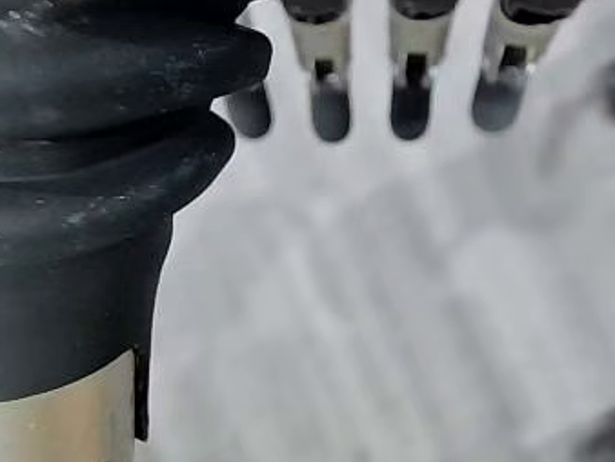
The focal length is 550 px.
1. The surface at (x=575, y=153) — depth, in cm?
53.9 cm
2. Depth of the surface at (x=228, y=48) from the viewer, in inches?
2.4 in
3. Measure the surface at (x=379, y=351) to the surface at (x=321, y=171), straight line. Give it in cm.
21.6 cm
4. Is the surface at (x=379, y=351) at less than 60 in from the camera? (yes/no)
yes
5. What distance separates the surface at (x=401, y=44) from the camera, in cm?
13.8 cm
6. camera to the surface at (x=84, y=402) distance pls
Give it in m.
0.079 m
